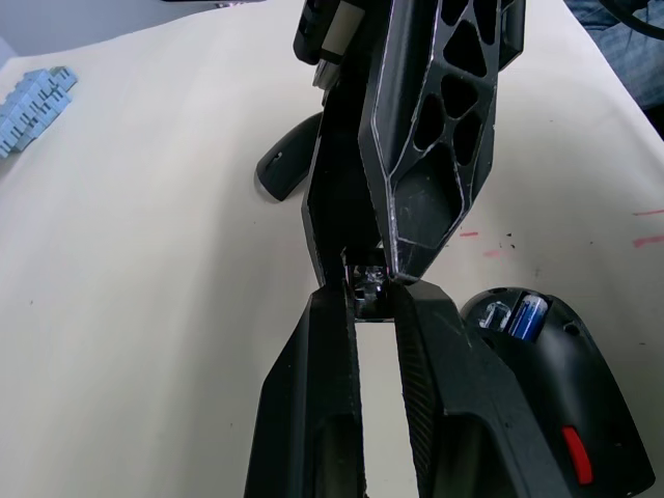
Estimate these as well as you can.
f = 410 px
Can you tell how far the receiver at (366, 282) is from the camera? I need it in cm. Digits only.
9.5
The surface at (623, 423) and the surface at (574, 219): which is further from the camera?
surface at (574, 219)
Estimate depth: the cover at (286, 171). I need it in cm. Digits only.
32.0
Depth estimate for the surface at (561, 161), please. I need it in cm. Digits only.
28.0
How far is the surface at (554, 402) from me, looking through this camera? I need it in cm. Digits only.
18.2
